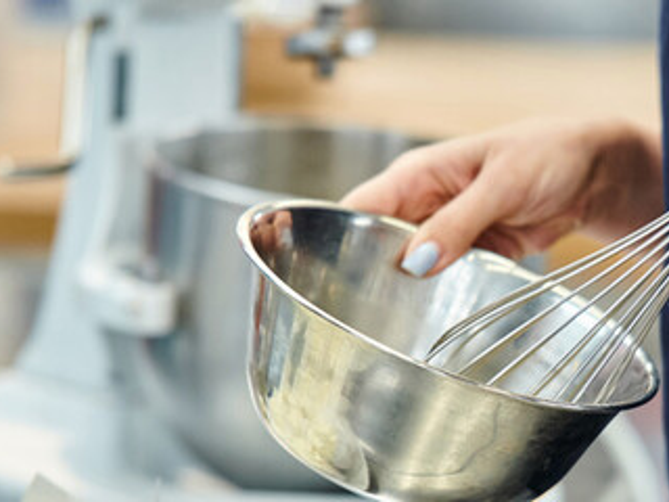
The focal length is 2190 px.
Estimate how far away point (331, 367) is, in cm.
74.2
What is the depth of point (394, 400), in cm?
73.4
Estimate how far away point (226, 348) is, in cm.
126.9
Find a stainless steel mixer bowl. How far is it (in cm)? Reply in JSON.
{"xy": [224, 287], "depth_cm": 125.8}
